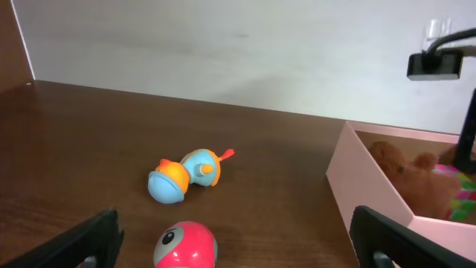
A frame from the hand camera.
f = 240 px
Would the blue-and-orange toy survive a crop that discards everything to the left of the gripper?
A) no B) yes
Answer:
A
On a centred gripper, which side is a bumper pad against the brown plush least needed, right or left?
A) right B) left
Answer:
B
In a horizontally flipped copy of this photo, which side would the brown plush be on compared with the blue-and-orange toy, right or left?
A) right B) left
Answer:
B
